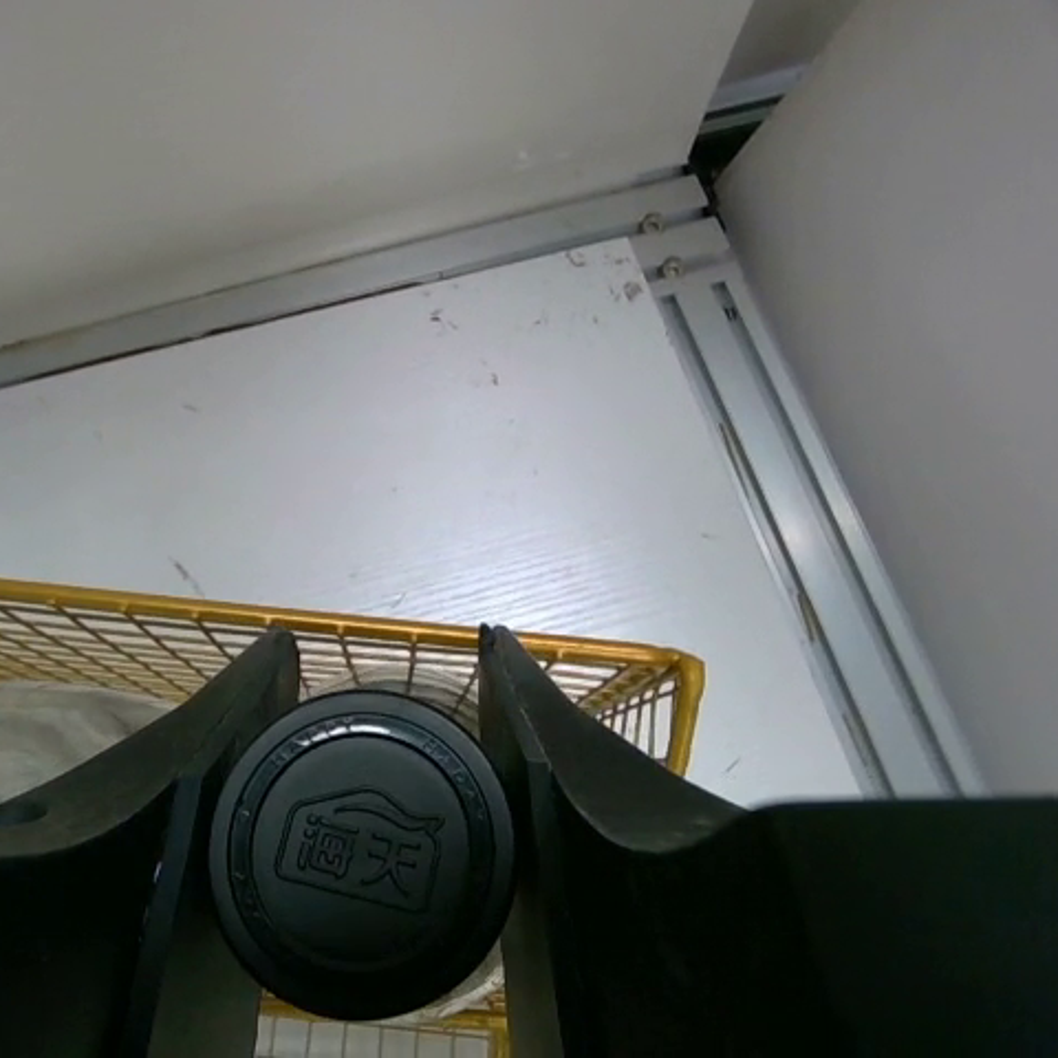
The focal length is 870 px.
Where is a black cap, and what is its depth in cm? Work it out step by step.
Position in the image: (360, 832)
Edges: (210, 855), (512, 855)
Size in the image = 512 - 210 = 302 px
Physical size ≈ 3.2 cm
Depth = focal length · physical size / size in the image = 870 · 3.2 / 302 = 9.2 cm
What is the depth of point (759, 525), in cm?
42.8
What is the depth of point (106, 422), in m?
0.42
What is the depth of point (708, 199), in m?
0.49
